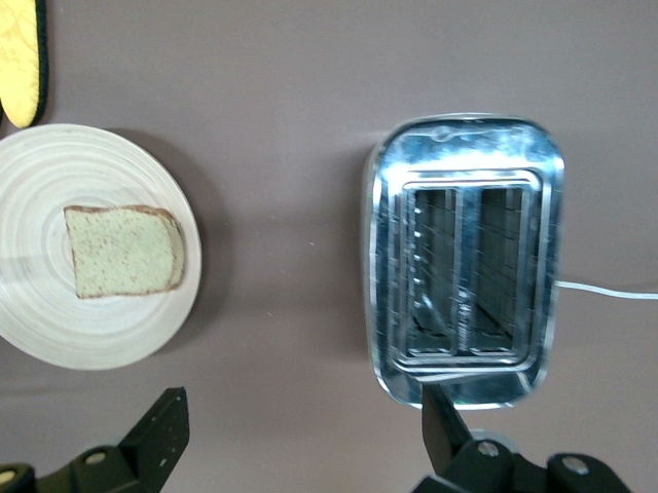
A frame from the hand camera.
Looking at the toaster and the bread, which would measure shorter in length if you took a ruler to it?
Answer:
the bread
To reach the toaster, which way would the bread need to slide across the image, right or left?
Answer:
right
The plate near (62,334): which way does the toaster have to move to get there, right or left?
Answer:
left
Okay, so there's the toaster. Is the bread farther from the camera than that, or closer?
Answer:
farther
